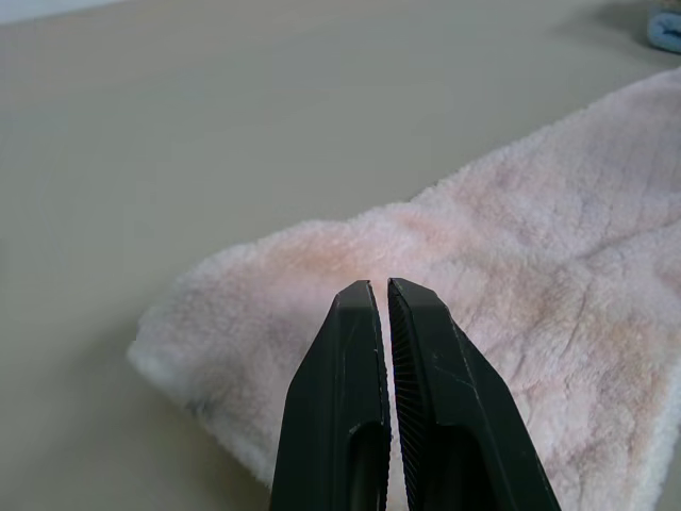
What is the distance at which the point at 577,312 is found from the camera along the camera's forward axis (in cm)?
15.5

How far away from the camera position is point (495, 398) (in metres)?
0.064

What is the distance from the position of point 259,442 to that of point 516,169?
0.197 metres

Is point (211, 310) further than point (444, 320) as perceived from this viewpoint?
Yes

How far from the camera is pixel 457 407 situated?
61mm

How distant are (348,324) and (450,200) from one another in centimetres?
15.4

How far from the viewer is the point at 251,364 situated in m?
0.122

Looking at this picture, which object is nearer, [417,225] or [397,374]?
[397,374]

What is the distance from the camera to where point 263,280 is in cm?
14.2

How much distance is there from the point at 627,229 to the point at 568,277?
7.1 centimetres

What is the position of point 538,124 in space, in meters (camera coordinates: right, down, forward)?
(0.132, -0.089, 0.278)

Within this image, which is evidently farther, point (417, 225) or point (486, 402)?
point (417, 225)

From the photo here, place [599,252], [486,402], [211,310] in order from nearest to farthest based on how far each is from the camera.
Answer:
1. [486,402]
2. [211,310]
3. [599,252]

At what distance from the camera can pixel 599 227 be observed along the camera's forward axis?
21.1 centimetres

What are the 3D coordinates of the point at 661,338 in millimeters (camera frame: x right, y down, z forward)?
(116, 29, 150)

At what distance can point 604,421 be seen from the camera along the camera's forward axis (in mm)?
137

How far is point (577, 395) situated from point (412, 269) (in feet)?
0.239

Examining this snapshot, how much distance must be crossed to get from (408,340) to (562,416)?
0.312ft

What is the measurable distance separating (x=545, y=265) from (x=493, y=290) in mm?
29

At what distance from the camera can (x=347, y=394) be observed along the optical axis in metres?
0.063

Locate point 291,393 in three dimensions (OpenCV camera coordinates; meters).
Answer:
(-0.008, 0.021, 0.066)

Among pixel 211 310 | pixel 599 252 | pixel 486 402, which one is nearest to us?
pixel 486 402

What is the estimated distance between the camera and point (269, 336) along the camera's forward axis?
128 mm
